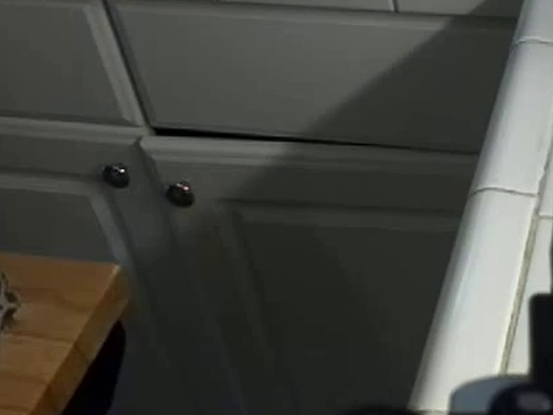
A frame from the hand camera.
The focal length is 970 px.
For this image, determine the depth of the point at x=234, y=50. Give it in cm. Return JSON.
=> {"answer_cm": 93.1}
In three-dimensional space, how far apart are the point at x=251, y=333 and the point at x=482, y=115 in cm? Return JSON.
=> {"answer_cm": 45.7}
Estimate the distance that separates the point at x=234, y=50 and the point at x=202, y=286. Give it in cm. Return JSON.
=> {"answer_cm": 34.1}
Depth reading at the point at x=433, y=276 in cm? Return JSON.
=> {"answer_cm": 103.1}
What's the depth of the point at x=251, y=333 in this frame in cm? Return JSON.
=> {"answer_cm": 120.5}
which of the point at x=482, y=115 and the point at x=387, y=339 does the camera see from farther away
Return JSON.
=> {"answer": "point at x=387, y=339"}
